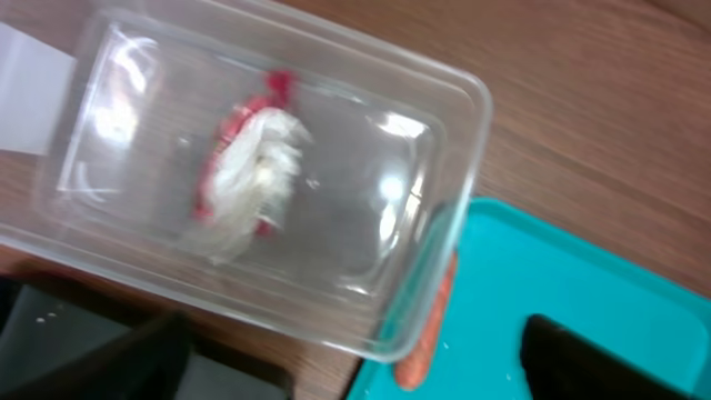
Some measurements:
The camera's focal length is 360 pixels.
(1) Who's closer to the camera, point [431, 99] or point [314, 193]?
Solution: point [431, 99]
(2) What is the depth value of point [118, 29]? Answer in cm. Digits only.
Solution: 29.8
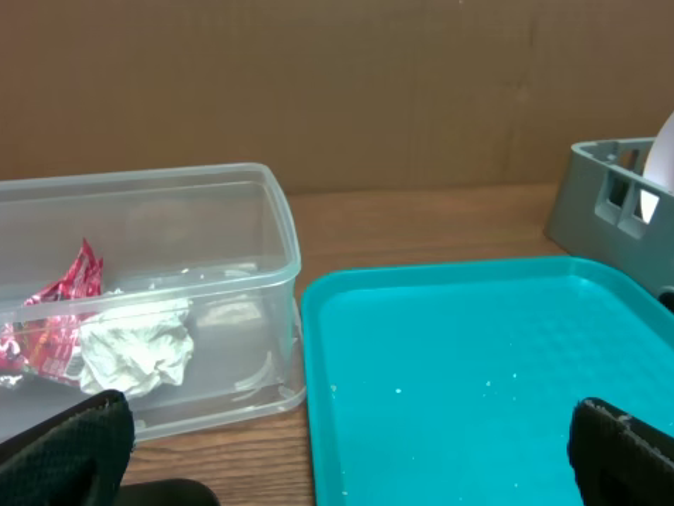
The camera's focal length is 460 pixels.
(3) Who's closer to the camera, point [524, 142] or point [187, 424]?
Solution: point [187, 424]
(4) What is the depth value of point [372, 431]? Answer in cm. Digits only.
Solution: 28.8
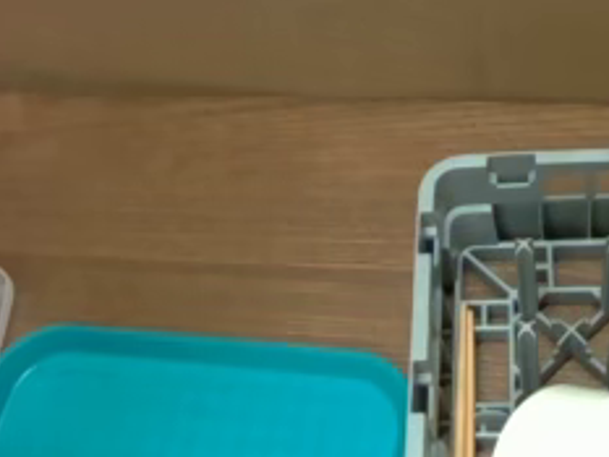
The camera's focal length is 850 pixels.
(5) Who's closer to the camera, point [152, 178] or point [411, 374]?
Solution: point [411, 374]
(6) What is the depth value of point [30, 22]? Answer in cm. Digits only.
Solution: 73.8
